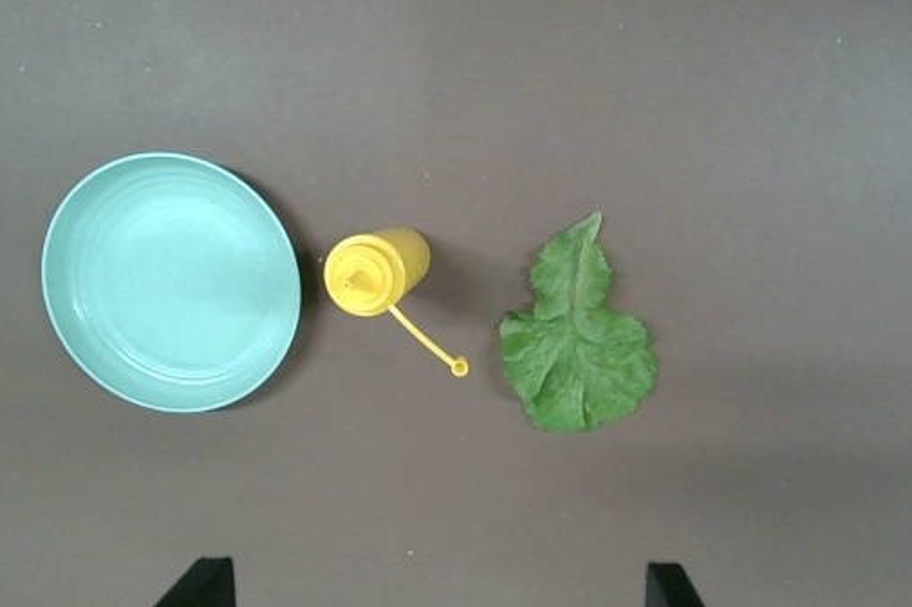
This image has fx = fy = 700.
Q: Determine the physical width of the mint green plate. (Unit: meters) A rough figure will do.
A: Probably around 0.20 metres.
Q: How far is the yellow squeeze bottle from where the picture was taken? (Unit: meters) A rough figure will do.
A: Maybe 0.39 metres.
